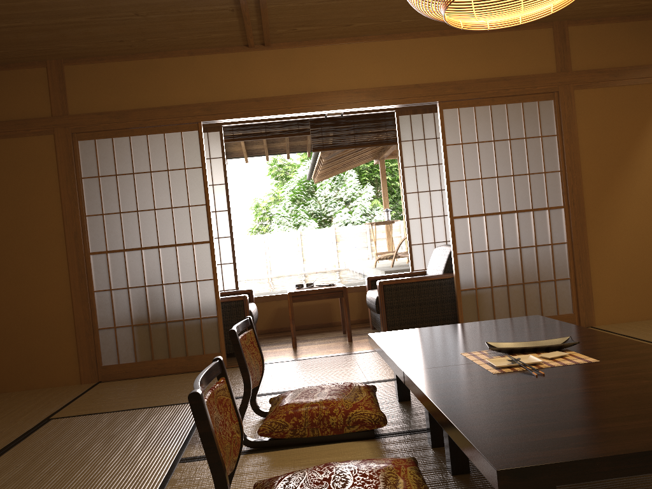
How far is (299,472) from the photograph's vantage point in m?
1.84

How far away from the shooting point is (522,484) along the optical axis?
1.22 m

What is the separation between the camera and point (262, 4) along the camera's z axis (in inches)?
144

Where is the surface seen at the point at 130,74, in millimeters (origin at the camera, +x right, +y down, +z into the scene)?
(-1510, -1406, 4369)

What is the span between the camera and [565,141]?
15.0ft

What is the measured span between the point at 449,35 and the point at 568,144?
1307 millimetres

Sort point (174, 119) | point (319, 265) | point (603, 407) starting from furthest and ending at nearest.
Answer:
point (319, 265) → point (174, 119) → point (603, 407)

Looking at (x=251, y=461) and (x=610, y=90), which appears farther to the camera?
(x=610, y=90)

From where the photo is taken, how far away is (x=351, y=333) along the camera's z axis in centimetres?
506

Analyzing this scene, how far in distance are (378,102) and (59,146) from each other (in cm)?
250

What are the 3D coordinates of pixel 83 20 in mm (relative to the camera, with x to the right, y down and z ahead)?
(-1584, -1537, 3691)

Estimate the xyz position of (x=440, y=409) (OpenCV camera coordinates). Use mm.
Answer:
(340, 458, 1678)

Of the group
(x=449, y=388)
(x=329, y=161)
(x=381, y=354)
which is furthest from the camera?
(x=329, y=161)

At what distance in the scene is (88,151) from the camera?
8012 millimetres

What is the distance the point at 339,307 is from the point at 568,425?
4760mm

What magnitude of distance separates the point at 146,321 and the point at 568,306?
5.53 meters

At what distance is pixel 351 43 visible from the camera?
4.48 metres

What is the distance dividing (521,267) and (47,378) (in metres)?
3.85

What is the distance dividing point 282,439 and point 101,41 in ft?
10.3

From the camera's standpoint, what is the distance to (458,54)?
453 centimetres

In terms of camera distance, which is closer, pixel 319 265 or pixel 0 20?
pixel 0 20

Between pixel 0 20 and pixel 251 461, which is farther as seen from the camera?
pixel 0 20

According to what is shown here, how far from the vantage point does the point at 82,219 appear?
4.37 m
